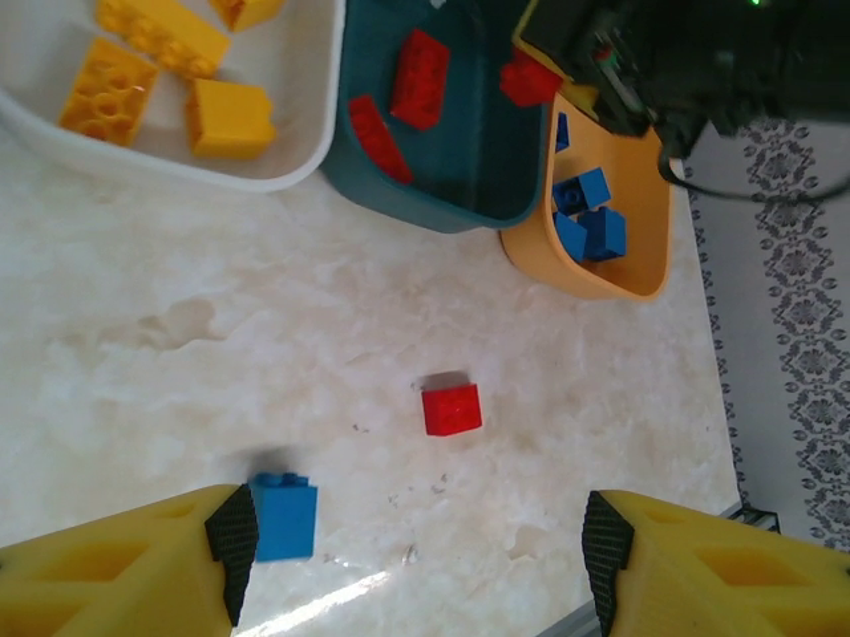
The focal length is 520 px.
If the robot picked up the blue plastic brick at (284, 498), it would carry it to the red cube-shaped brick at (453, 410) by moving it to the right in the frame.
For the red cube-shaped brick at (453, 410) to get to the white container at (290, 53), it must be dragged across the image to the left.
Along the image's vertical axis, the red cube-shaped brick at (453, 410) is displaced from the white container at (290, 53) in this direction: down.
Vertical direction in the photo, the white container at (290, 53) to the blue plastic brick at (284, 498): down.
